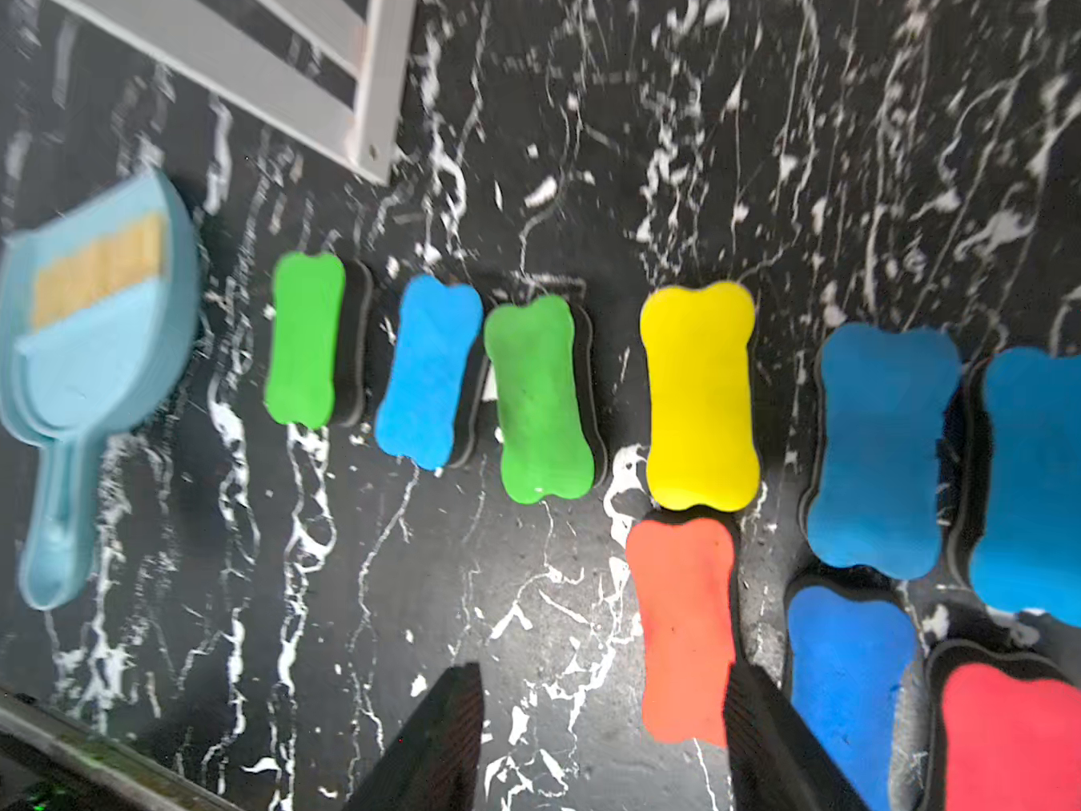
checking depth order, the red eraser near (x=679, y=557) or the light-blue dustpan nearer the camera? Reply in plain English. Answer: Of the two, the red eraser near (x=679, y=557) and the light-blue dustpan, the one nearest the camera is the red eraser.
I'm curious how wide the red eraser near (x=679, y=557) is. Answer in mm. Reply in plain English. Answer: For the red eraser near (x=679, y=557), the width is 30 millimetres.
